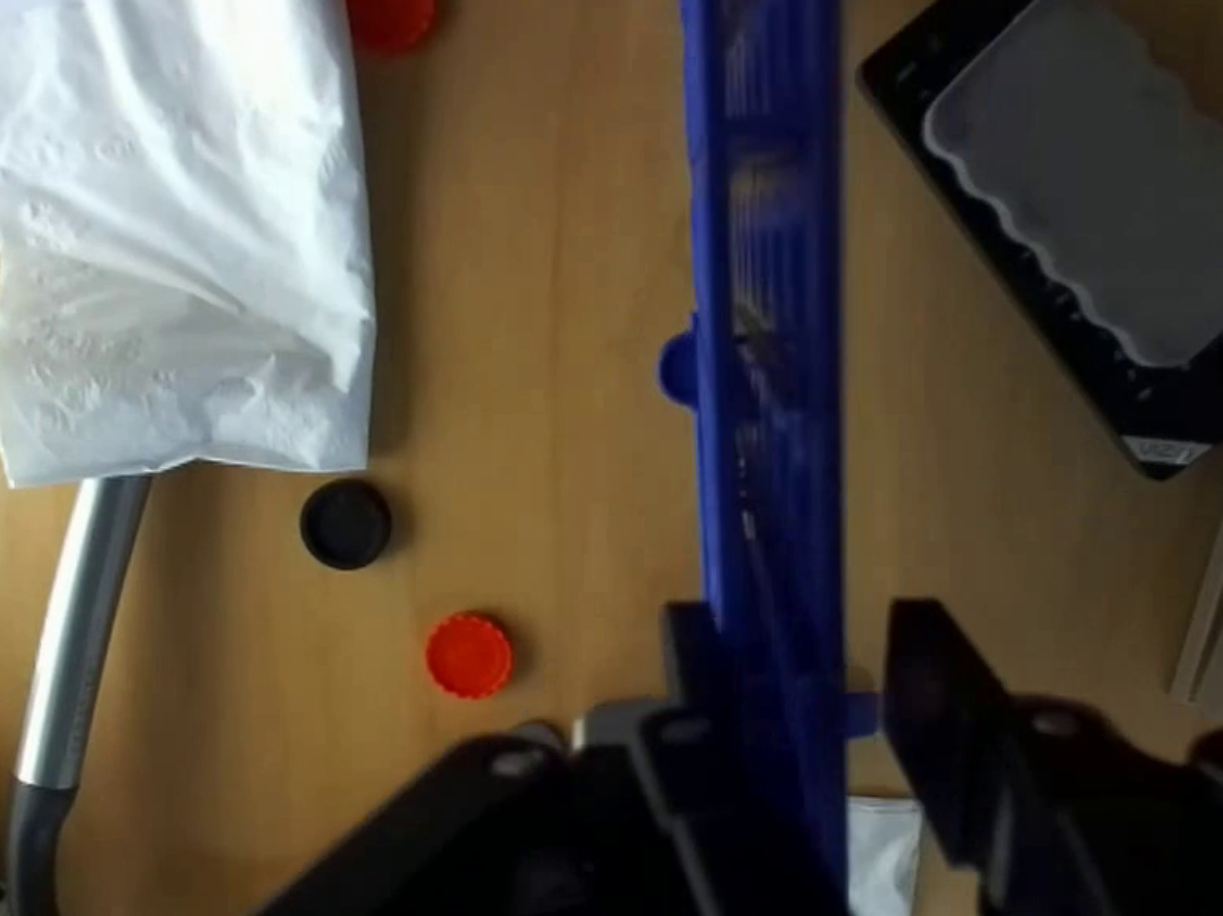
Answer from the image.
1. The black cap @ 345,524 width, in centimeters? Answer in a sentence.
The real width of the black cap @ 345,524 is roughly 3.3 cm.
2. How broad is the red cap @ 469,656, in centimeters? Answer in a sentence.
In reality, the red cap @ 469,656 is 3.2 cm wide.
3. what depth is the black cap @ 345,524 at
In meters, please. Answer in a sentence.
Relative to the camera, the black cap @ 345,524 sits at a depth of 0.394 m.
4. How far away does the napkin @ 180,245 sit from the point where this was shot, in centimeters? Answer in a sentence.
In camera coordinates, the napkin @ 180,245 has a depth of 37.4 cm.
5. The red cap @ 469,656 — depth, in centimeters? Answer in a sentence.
In this image, the depth of the red cap @ 469,656 is roughly 40.7 cm.
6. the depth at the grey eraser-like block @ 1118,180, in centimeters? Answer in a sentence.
From the viewpoint of this photo, the grey eraser-like block @ 1118,180 is 32.3 cm away.
